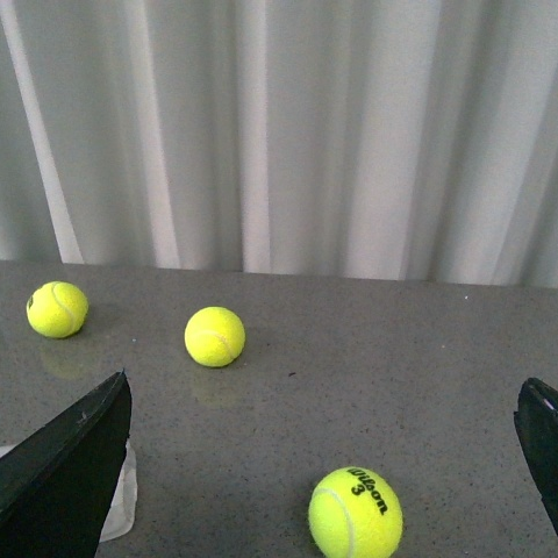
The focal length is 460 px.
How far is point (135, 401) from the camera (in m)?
0.484
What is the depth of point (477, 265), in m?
0.715
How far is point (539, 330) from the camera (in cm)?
61.4
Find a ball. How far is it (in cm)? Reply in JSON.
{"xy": [356, 522], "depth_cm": 31.4}
